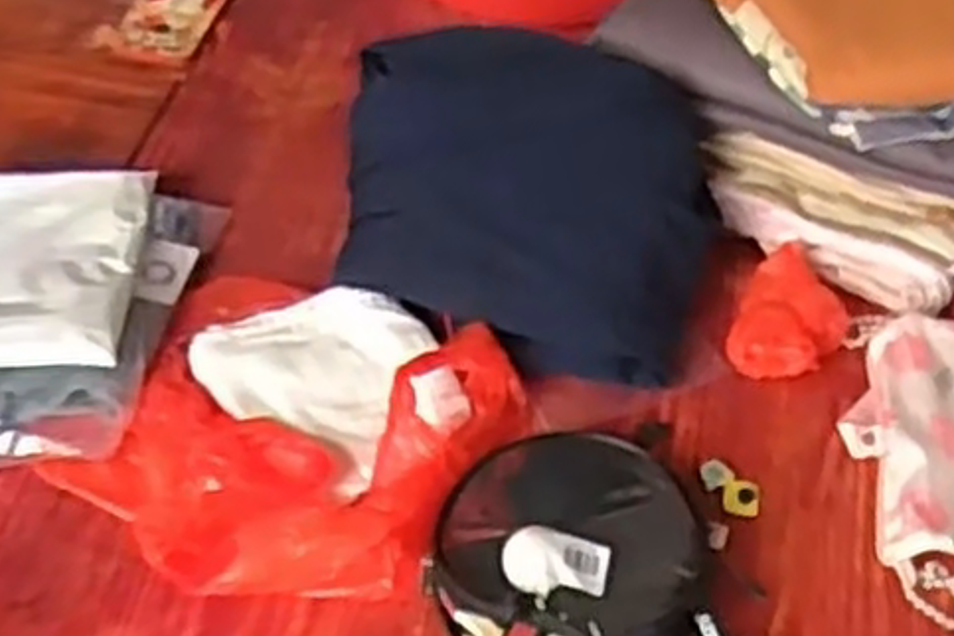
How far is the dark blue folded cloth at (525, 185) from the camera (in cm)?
99.0
